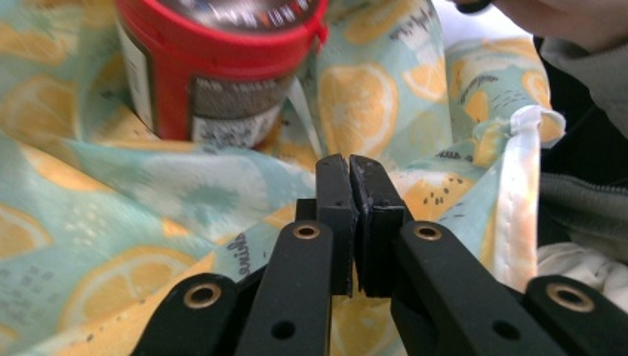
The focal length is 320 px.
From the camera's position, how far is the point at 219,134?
0.404ft

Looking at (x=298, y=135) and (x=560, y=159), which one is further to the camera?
(x=560, y=159)

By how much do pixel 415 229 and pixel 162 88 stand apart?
89 millimetres

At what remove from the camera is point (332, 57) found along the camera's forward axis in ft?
0.470

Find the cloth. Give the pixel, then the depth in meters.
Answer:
(95, 215), 0.102 meters

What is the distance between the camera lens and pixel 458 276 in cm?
5.9

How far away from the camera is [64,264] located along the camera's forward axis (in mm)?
97

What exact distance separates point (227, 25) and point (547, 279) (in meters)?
0.093

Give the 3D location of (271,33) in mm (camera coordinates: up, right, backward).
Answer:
(40, -12, -89)

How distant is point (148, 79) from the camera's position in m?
0.104

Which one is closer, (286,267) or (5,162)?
(286,267)

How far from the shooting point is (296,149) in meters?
0.158

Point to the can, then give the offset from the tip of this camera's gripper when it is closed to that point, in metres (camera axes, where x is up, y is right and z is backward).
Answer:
(215, 67), offset (0.034, -0.038, 0.019)

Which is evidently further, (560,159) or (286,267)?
(560,159)

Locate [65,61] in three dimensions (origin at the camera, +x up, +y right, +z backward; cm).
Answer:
(4.9, -10.4, -13.3)

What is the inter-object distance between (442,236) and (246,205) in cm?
7.1

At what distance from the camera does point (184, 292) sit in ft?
0.194

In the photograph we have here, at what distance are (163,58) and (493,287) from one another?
0.099 metres

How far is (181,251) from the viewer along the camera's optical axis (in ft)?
0.353
